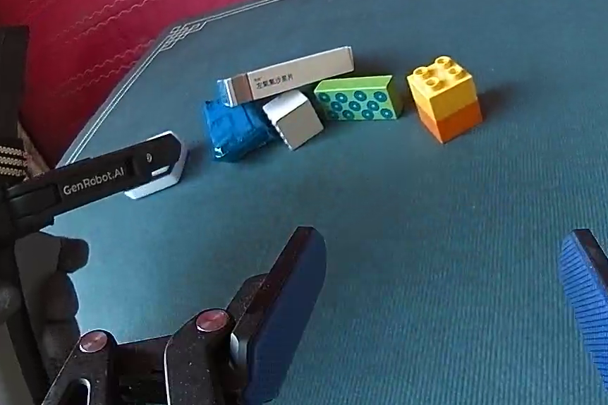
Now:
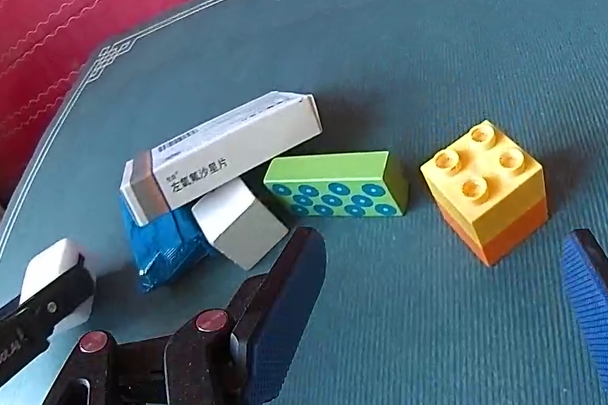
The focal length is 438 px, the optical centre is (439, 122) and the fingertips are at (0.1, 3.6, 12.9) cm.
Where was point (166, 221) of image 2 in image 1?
[240, 115]
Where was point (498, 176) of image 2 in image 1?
[447, 79]
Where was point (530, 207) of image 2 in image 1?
[468, 103]
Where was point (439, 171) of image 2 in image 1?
[416, 76]
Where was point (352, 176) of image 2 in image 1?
[368, 86]
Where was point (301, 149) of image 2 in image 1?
[340, 76]
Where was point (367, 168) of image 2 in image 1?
[378, 83]
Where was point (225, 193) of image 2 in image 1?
[289, 96]
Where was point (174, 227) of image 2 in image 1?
[246, 119]
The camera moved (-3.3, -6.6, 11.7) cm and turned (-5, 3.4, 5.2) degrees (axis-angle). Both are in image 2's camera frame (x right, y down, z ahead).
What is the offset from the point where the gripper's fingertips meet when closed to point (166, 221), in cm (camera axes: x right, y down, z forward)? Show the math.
In image 1: (240, 115)
Lens distortion: too large to triangulate
Depth ≈ 19.2 cm
Right of the camera ≈ -14.3 cm
Down from the camera ≈ 5.2 cm
From the fingertips = (right, down, depth) - fingertips = (-14.3, 5.2, 19.2) - (0.1, 3.6, 12.9) = (-14.4, 1.6, 6.3) cm
If I closed now, would that point be between the fingertips? no
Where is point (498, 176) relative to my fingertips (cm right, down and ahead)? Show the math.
In image 1: (447, 79)
Lens distortion: small
Without the rotation = (447, 79) rotated by (5, -3.4, -5.2) degrees = (415, 41)
Parallax in y = 41 - 176 = -135 px
Pixels from centre = 41 - 122 = -81 px
Depth = (focal length * move down - pixels from centre * move ahead) / parallax = (438 * (-6.6) - (-81) * 11.7) / (-135) = (-2890.8 - (-947.7)) / (-135) = -1943.1 / (-135) = 14.4 cm
Right of the camera = (x - centre x) * depth / focal length = (498 - 439) * 14.4 / 438 = 1.9 cm
Down from the camera = (y - centre y) * depth / focal length = (176 - 122) * 14.4 / 438 = 1.8 cm
From the fingertips = (right, down, depth) - fingertips = (1.9, 1.8, 14.4) - (0.1, 3.6, 12.9) = (1.8, -1.8, 1.5) cm
If I closed now, would that point be between the fingertips? no
